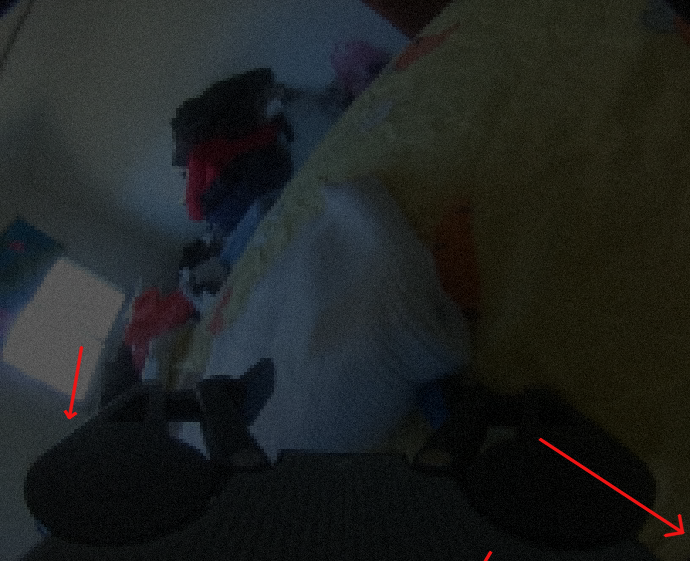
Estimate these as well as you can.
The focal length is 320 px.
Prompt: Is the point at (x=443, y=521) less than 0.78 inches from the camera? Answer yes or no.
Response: no

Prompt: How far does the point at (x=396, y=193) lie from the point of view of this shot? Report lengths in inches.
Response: 9.4

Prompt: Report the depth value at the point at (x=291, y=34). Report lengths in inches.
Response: 60.1

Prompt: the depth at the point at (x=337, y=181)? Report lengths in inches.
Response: 14.0

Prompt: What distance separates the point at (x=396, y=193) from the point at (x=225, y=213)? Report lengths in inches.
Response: 57.2

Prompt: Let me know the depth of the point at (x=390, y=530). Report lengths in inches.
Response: 1.5

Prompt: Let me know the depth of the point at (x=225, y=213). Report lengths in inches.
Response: 59.6

